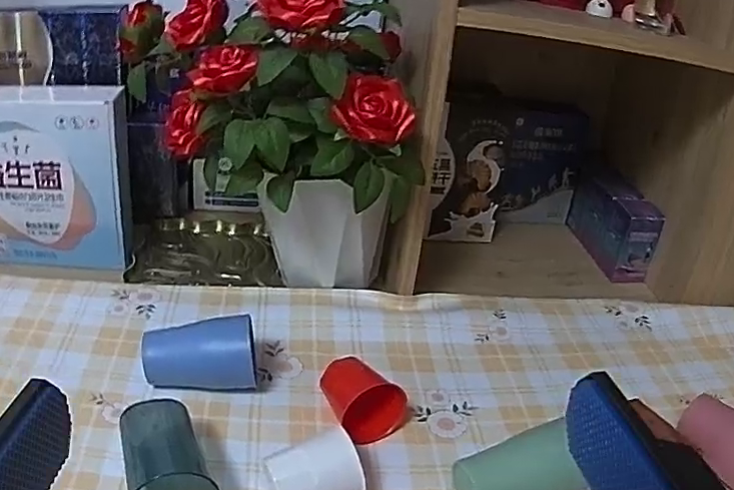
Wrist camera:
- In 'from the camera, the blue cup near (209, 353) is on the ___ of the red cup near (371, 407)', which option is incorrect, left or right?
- right
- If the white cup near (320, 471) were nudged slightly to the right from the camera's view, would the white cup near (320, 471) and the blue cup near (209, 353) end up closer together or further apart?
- further apart
